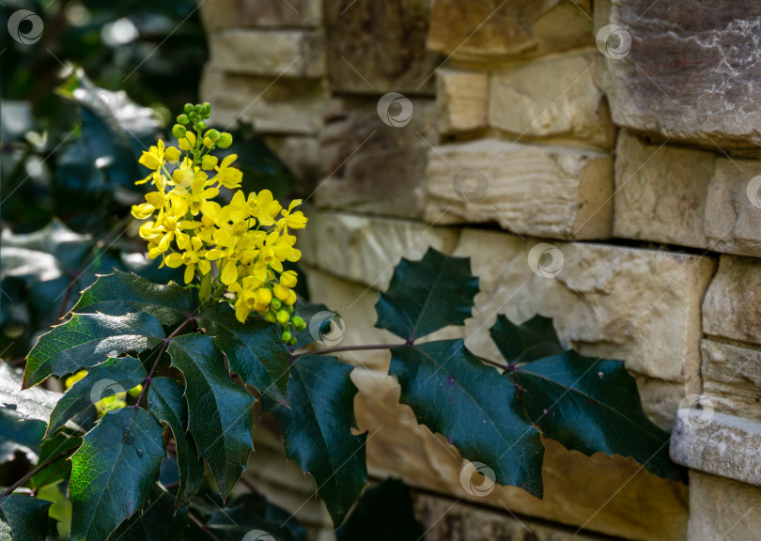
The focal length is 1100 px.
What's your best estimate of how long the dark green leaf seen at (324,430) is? 0.061 m
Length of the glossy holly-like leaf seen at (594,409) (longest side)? 0.074 m
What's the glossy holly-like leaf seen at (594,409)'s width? 0.038 m
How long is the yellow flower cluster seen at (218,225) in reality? 0.083 m
